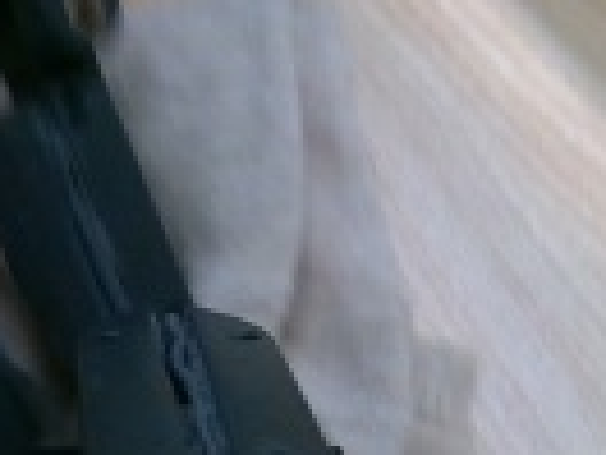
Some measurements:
the spot at (401, 278) distance from viewpoint (metres) = 0.157
the spot at (332, 20) z-depth (metres) = 0.189
the spot at (475, 388) rearward offset from the spot at (71, 314) (metres) = 0.050
